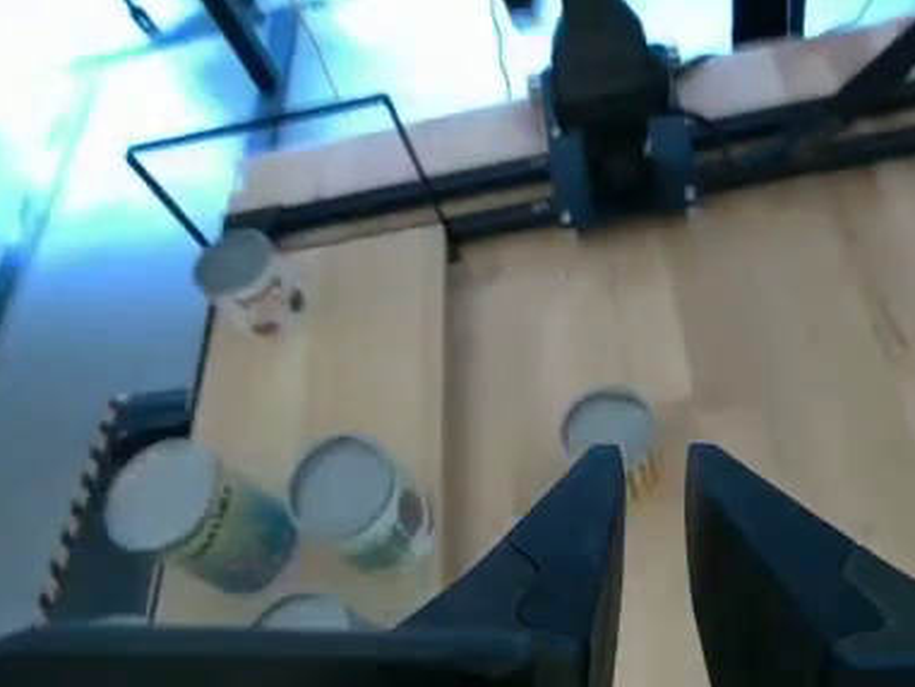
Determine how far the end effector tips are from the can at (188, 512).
41.0 centimetres
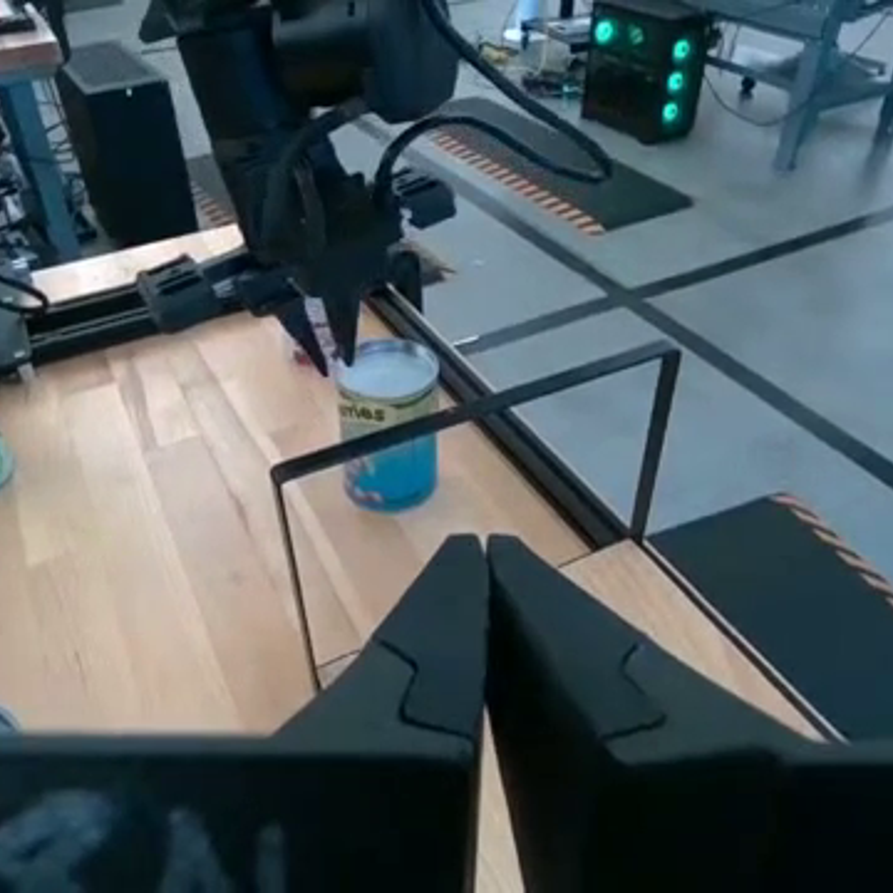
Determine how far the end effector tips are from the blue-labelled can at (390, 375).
41.0 centimetres
